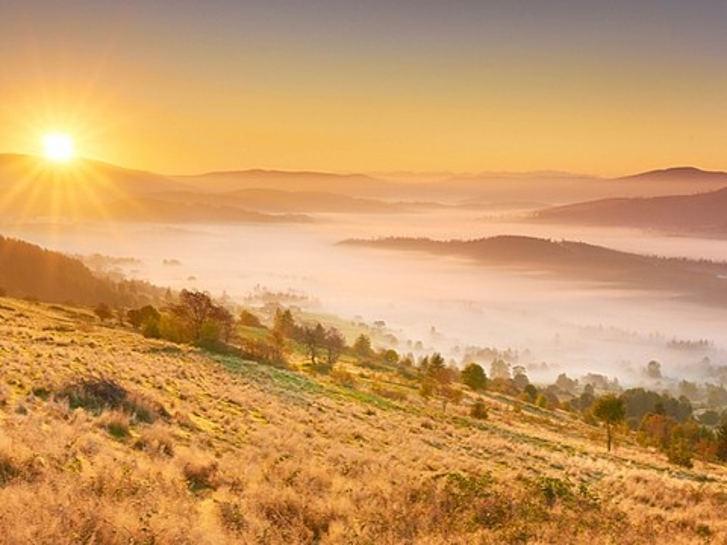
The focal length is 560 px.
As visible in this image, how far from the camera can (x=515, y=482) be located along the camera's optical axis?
745 inches

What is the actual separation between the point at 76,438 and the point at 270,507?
5.45 m

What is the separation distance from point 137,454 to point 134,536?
5516 mm

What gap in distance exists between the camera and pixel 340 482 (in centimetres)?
1385

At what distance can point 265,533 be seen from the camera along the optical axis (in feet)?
32.9

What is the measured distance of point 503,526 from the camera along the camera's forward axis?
488 inches

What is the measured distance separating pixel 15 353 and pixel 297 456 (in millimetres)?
17626

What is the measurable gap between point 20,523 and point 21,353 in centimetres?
2239

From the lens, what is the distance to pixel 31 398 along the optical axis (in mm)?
17066

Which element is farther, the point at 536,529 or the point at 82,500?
the point at 536,529

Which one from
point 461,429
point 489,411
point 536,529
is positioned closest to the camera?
point 536,529

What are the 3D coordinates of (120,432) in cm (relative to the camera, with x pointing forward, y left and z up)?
(1557, 677, -446)

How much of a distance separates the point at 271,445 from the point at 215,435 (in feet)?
6.46

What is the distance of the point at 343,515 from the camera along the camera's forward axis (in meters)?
11.6

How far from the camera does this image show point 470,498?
1398 cm

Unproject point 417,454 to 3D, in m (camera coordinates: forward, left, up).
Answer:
(21.49, -2.06, -7.01)

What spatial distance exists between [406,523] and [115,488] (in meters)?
5.68

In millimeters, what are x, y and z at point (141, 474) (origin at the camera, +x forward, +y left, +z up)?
(11784, 4675, -4267)

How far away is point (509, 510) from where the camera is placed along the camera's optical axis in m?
13.5

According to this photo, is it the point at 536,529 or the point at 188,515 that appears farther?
the point at 536,529

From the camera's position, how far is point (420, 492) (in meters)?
14.0

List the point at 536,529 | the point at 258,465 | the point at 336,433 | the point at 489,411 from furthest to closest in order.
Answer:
the point at 489,411, the point at 336,433, the point at 258,465, the point at 536,529
